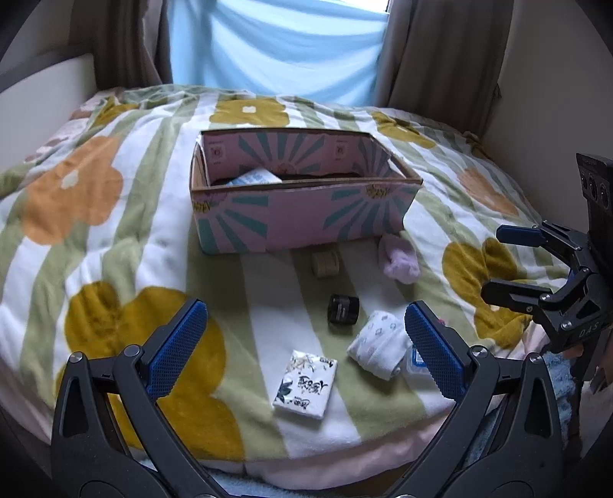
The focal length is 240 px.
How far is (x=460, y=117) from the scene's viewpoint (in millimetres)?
1058

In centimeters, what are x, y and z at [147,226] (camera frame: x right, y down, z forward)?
(-24.6, -1.3, 30.4)

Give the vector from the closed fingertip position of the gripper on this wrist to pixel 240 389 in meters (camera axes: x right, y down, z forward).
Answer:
(-0.064, 0.115, 0.056)

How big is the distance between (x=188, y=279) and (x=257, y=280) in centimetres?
8.7

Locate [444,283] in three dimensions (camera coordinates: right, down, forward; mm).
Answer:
(209, 75, 312)

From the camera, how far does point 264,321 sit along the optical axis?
9.82 inches

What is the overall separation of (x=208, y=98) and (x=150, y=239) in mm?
652

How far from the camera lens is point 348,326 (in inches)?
10.38

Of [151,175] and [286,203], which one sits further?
[151,175]

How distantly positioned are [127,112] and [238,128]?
0.418 meters

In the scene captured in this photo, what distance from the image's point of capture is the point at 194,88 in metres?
0.696

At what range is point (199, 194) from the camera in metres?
0.223

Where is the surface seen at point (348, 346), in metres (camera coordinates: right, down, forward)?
(0.046, 0.125, 0.241)

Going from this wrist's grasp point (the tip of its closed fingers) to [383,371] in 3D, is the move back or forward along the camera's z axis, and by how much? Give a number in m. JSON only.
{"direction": "forward", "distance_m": 0.064}

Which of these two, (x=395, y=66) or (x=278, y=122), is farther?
(x=395, y=66)

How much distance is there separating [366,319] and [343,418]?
12.8 centimetres

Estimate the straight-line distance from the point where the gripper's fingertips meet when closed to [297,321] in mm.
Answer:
144

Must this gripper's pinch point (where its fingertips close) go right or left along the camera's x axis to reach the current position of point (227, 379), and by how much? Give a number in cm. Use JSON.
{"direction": "left", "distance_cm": 7.8}

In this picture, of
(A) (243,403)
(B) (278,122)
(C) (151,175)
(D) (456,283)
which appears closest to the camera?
(A) (243,403)

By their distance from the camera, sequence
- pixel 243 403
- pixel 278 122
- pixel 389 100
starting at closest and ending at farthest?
pixel 243 403, pixel 278 122, pixel 389 100

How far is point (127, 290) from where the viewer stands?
0.723ft

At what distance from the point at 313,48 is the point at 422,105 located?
0.636m

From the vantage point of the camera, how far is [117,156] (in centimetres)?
34.2

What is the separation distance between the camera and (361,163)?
0.457 meters

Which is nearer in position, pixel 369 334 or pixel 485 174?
pixel 369 334

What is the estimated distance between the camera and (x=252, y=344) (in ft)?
0.745

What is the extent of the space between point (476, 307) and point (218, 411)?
0.373 meters
